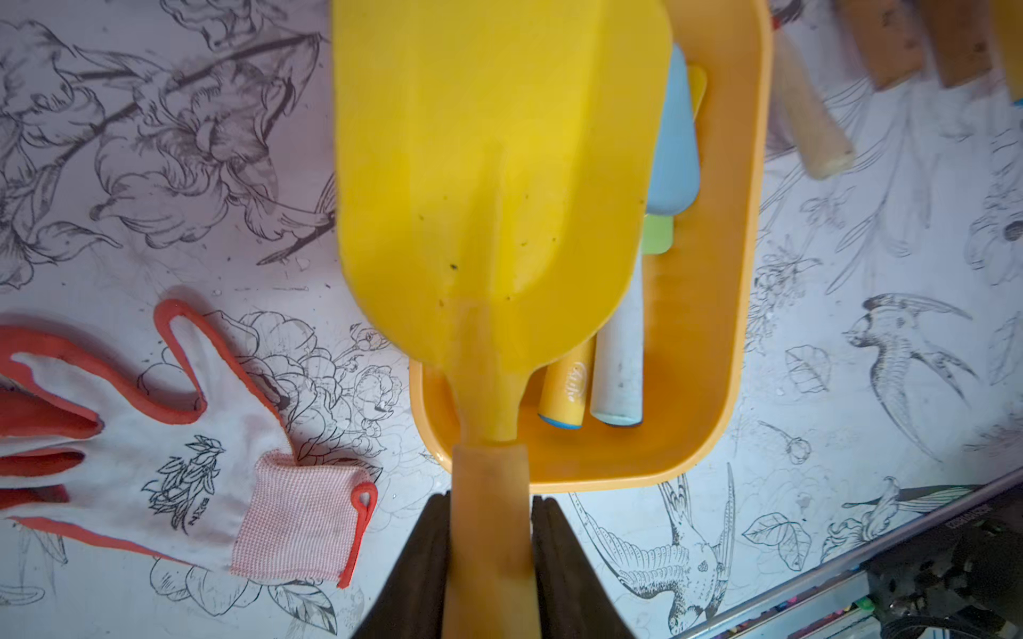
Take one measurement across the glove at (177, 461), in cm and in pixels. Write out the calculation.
Actual span ~ 12.1 cm
Endpoints: (158, 554), (207, 324)
Span in the image = sqrt((207 - 158)**2 + (554 - 324)**2) = 235 px
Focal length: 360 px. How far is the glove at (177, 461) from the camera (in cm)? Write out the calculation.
Depth = focal length * actual span / span in the image = 360 * 12.1 / 235 = 18.5 cm
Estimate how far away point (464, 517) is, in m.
0.070
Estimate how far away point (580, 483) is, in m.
0.166
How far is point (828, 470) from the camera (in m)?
0.279
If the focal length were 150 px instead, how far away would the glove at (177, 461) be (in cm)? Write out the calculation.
Depth = focal length * actual span / span in the image = 150 * 12.1 / 235 = 7.7 cm
